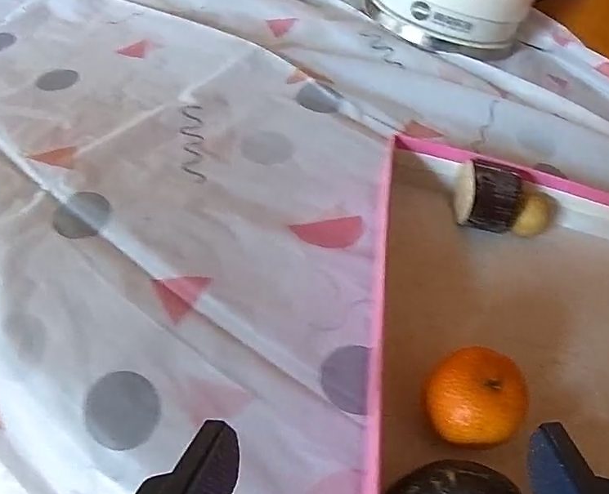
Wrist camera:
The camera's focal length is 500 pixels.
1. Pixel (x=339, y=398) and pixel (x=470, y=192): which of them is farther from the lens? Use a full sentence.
Given pixel (x=339, y=398) and pixel (x=470, y=192), the farther one from the lens is pixel (x=470, y=192).
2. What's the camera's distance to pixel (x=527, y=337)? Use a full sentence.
The camera sees pixel (x=527, y=337) at a depth of 21.8 cm.
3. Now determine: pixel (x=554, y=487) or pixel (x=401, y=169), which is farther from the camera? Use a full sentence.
Of pixel (x=554, y=487) and pixel (x=401, y=169), the camera is farther from pixel (x=401, y=169).
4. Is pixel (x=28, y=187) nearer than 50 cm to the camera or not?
Yes.
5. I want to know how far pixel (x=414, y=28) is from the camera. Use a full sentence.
Seen from the camera, pixel (x=414, y=28) lies at a depth of 41.4 cm.
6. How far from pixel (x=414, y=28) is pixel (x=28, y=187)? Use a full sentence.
The direct distance between pixel (x=28, y=187) and pixel (x=414, y=28) works out to 33.9 cm.
